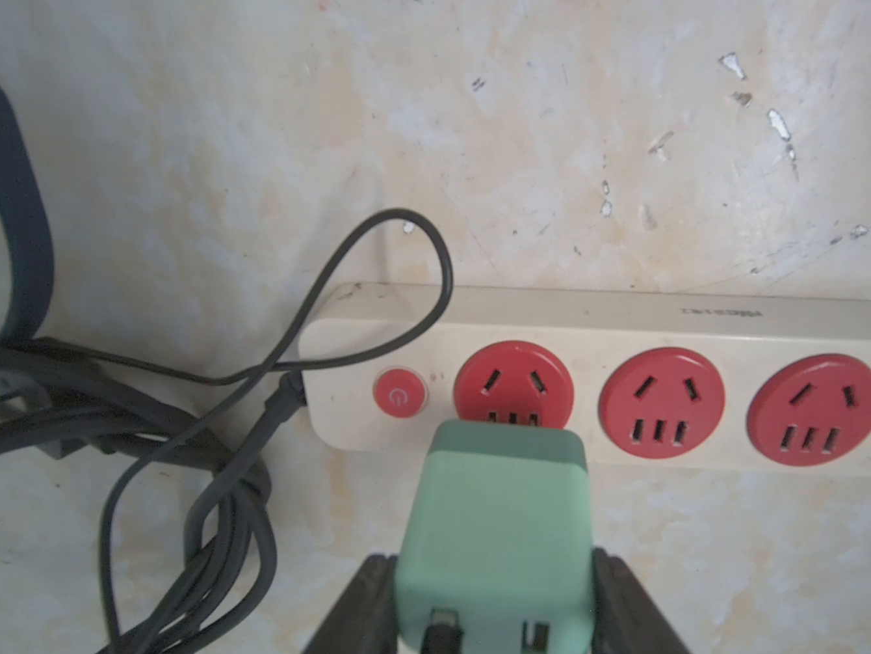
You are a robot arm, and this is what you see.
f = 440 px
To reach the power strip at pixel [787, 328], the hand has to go right.
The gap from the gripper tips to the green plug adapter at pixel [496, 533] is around 1.1 cm.
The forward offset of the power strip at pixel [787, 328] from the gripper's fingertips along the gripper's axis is 5.3 cm.
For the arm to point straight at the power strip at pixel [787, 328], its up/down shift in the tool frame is 2.7 cm up.
